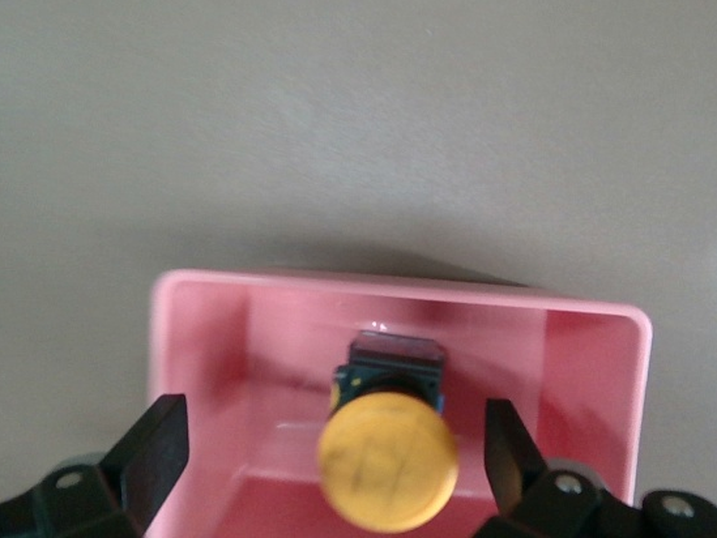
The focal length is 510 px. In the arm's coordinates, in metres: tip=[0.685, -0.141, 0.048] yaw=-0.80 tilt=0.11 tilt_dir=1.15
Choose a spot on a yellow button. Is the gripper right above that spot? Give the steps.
Yellow button: at (387, 447)
Spot straight below the gripper: (340, 410)
Error right in the image ≈ 0.016 m
Error up in the image ≈ 0.002 m
Image right, in the arm's axes = (cos(yaw), sin(yaw)) = (cos(-0.80), sin(-0.80)) = (0.697, -0.717)
Image up, in the arm's axes = (-sin(yaw), cos(yaw)) = (0.717, 0.697)
Move = error right × image right + error up × image up = 0.016 × (0.697, -0.717) + 0.002 × (0.717, 0.697) = (0.013, -0.010) m
New position = tip + move = (0.685, -0.141) + (0.013, -0.010) = (0.698, -0.151) m
Distance to move = √(0.013² + (-0.010)²) = 0.016 m
Lined up (within 0.02 m)? 0.016 < 0.02, so yes
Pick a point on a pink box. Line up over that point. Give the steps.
Pink box: at (254, 342)
Spot straight below the gripper: (340, 410)
Error right in the image ≈ -0.042 m
Error up in the image ≈ 0.010 m
Image right, in the arm's axes = (cos(yaw), sin(yaw)) = (cos(-0.80), sin(-0.80)) = (0.697, -0.717)
Image up, in the arm's axes = (-sin(yaw), cos(yaw)) = (0.717, 0.697)
Move = error right × image right + error up × image up = -0.042 × (0.697, -0.717) + 0.010 × (0.717, 0.697) = (-0.022, 0.037) m
New position = tip + move = (0.685, -0.141) + (-0.022, 0.037) = (0.663, -0.104) m
Distance to move = √((-0.022)² + 0.037²) = 0.043 m
Lined up already (within 0.02 m)? 0.043 ≥ 0.02, so no
